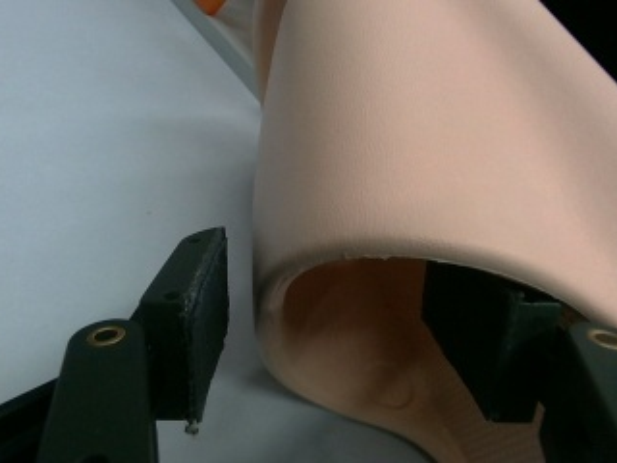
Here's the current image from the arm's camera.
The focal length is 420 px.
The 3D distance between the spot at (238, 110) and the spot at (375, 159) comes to 16 cm.
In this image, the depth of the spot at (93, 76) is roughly 19 cm.
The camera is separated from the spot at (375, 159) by 7 cm.
